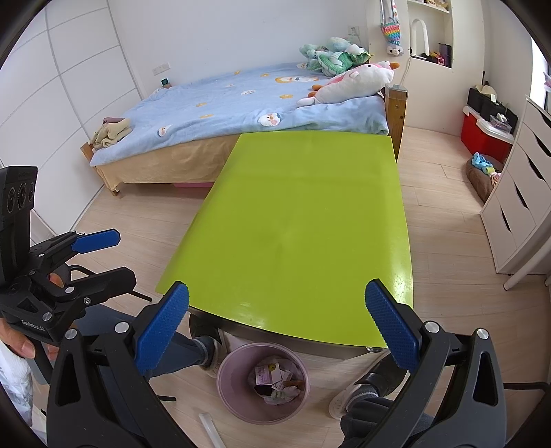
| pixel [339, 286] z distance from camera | 12 in. |
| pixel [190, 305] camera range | 13 in. |
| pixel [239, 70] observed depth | 58 in. |
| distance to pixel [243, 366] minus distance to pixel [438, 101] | -22 in. |
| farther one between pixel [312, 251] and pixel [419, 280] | Pixel [419, 280]. |
